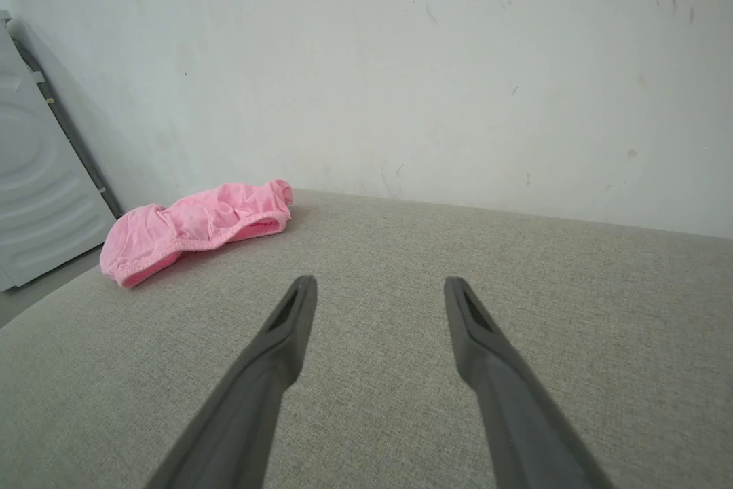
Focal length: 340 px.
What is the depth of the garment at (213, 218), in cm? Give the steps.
Physical span ≈ 25.3 cm
Endpoints: (100, 261), (291, 189)
Apparent span = √((291 − 100)² + (261 − 189)²) = 204 px
Distance from the camera = focal length × physical span ÷ apparent span = 340 × 25.3 ÷ 204 = 42.2 cm
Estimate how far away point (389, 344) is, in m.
0.236
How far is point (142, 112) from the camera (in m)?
1.004
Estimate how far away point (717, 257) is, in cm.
28.2
